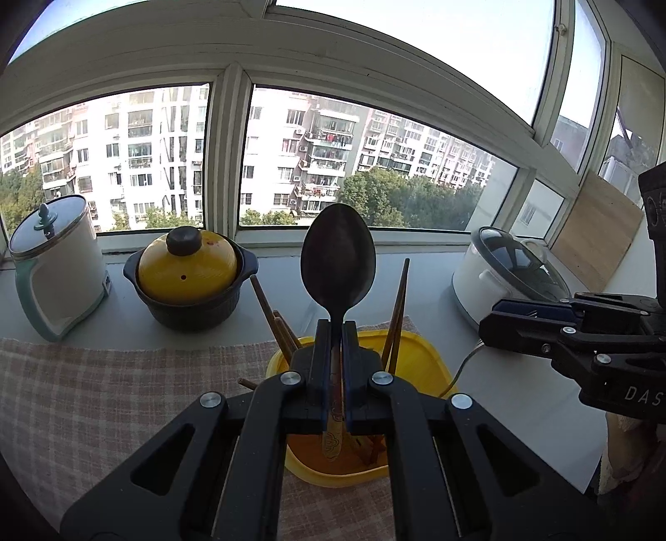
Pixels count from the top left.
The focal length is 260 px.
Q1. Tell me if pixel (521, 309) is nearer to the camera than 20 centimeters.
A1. yes

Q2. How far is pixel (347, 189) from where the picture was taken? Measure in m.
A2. Roughly 0.535 meters from the viewpoint.

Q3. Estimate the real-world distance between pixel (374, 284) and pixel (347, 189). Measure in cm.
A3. Just about 20.8 centimeters.

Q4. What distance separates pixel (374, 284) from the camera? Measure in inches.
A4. 19.4 inches from the camera.

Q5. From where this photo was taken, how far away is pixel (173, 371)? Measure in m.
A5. Around 0.253 meters.

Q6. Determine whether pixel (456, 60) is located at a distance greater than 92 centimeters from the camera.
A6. no

